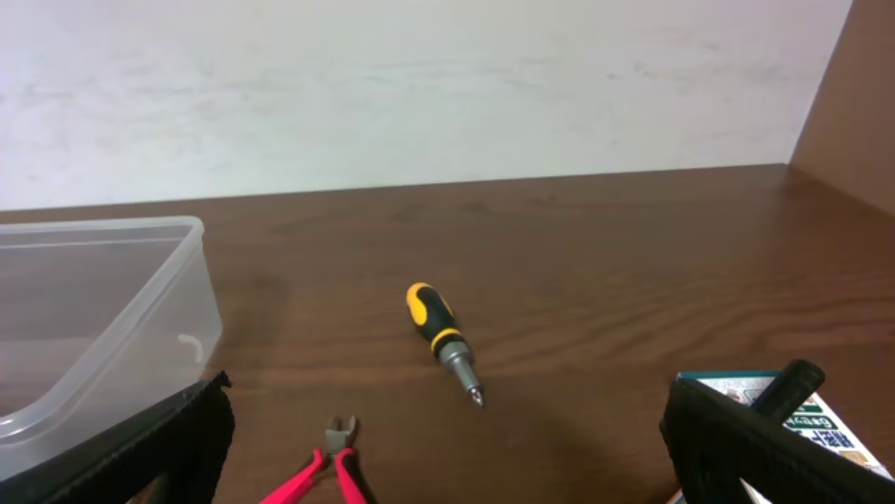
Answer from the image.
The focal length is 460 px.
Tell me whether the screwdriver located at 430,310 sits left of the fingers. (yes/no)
Yes
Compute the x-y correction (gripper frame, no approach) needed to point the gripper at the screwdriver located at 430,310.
Left by 1.2 centimetres, down by 11.6 centimetres
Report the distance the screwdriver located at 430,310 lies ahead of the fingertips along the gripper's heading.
22.8 centimetres
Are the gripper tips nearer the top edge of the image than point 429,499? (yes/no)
Yes
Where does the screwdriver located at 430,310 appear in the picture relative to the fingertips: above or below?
Above
